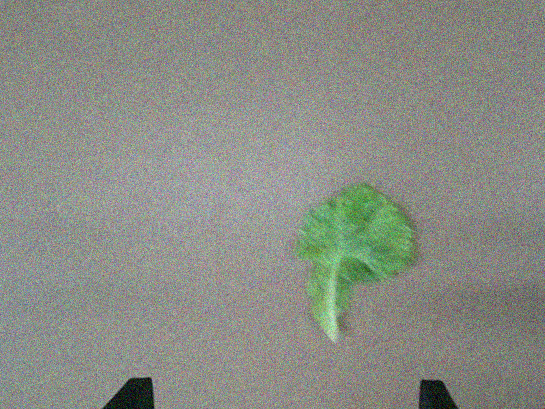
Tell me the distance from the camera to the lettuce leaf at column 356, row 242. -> 49 cm
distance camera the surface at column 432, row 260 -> 48 cm
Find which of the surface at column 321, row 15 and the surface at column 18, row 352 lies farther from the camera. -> the surface at column 18, row 352
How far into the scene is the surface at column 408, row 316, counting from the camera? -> 49 cm
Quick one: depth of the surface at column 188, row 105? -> 56 cm
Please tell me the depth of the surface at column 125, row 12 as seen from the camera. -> 58 cm
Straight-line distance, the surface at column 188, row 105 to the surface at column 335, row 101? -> 18 cm
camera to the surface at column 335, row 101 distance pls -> 51 cm
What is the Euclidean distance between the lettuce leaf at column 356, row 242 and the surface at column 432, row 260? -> 9 cm
